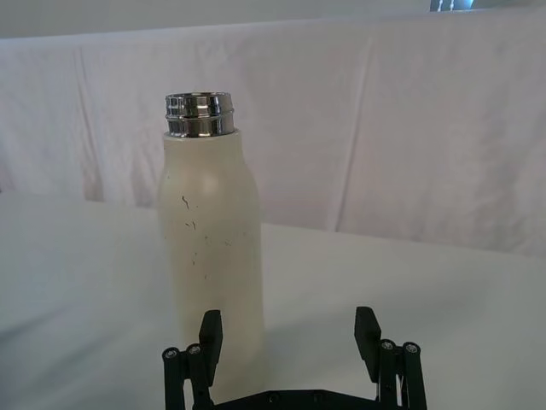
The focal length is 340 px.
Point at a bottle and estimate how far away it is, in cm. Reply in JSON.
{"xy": [207, 201], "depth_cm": 18.7}
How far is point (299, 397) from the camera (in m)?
0.131
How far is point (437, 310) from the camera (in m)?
0.356
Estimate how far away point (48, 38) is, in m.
0.644
